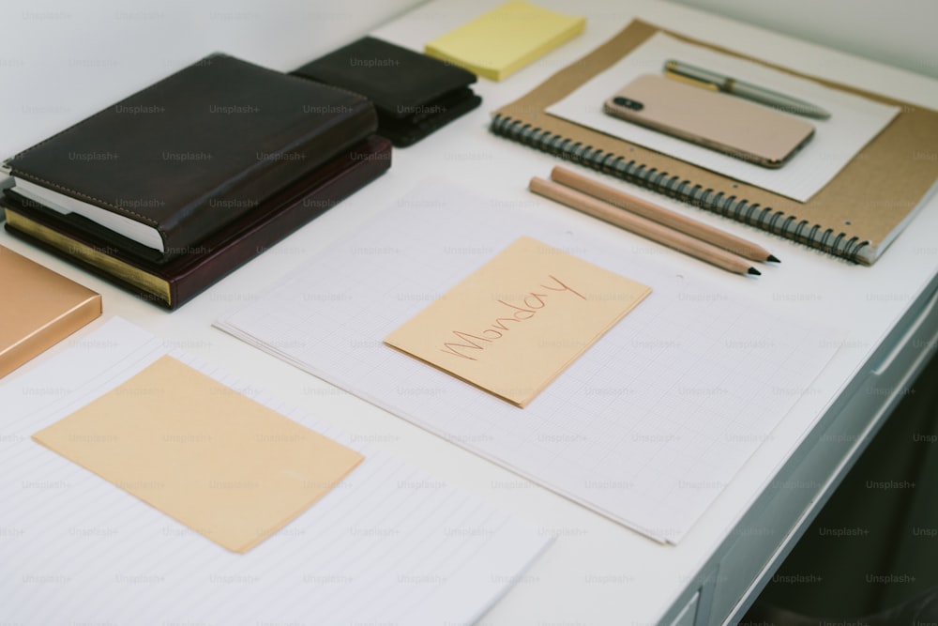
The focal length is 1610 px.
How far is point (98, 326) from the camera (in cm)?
86.1
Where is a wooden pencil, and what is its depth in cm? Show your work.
Location: (642, 226)
Endpoints: (530, 183), (759, 273)
Apparent size = sqrt((759 - 530)^2 + (273 - 183)^2) = 246 px
Actual size ≈ 14.4 cm
Depth = focal length * actual size / apparent size = 1610 * 14.4 / 246 = 94.2 cm
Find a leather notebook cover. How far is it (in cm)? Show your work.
Location: (399, 85)
Endpoints: (307, 63), (474, 108)
Apparent size = sqrt((474 - 307)^2 + (108 - 63)^2) = 173 px
Actual size ≈ 11.1 cm
Depth = focal length * actual size / apparent size = 1610 * 11.1 / 173 = 103.3 cm
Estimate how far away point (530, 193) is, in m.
0.97
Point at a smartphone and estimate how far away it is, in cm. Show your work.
Location: (712, 119)
Endpoints: (612, 95), (804, 144)
Apparent size = sqrt((804 - 612)^2 + (144 - 95)^2) = 198 px
Actual size ≈ 12.7 cm
Depth = focal length * actual size / apparent size = 1610 * 12.7 / 198 = 103.3 cm
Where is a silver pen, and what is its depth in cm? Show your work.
Location: (741, 89)
Endpoints: (664, 65), (829, 115)
Apparent size = sqrt((829 - 664)^2 + (115 - 65)^2) = 172 px
Actual size ≈ 11.5 cm
Depth = focal length * actual size / apparent size = 1610 * 11.5 / 172 = 107.6 cm
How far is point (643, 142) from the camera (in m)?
1.01
